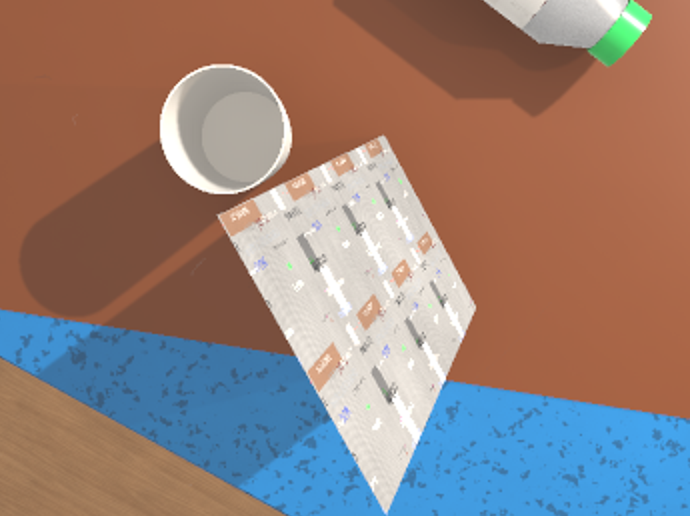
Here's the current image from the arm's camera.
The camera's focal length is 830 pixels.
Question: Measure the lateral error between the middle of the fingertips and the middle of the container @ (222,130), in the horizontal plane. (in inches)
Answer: 3.7 in

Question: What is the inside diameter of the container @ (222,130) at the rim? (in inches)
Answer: 2.1 in

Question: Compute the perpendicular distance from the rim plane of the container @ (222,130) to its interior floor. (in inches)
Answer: 3.2 in

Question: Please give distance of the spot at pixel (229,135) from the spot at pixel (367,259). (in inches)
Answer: 5.5 in

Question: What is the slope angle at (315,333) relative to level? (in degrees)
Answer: 72°

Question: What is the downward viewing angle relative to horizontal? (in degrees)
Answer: 84°

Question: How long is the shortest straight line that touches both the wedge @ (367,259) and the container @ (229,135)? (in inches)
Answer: 0.3 in

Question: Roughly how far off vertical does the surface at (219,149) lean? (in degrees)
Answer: 89°

